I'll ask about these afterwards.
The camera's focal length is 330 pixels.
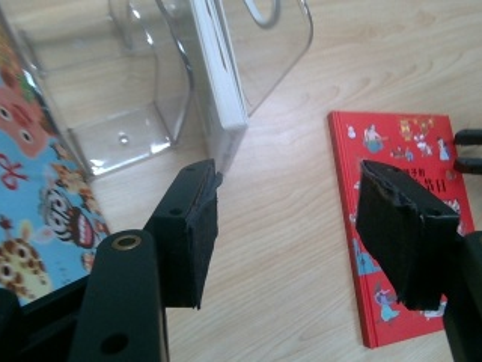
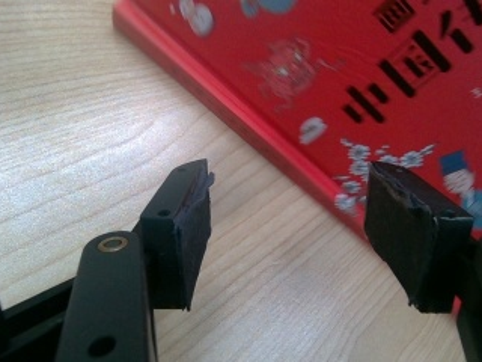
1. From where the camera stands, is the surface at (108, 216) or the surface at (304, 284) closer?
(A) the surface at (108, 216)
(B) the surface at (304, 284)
A
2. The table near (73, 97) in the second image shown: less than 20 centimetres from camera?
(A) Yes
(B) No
A
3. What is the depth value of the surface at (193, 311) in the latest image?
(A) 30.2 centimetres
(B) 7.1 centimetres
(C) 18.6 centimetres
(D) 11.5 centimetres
D
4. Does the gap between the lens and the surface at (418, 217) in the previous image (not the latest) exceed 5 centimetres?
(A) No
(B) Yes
B
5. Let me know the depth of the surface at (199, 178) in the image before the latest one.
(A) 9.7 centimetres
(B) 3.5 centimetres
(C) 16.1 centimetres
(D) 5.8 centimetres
A
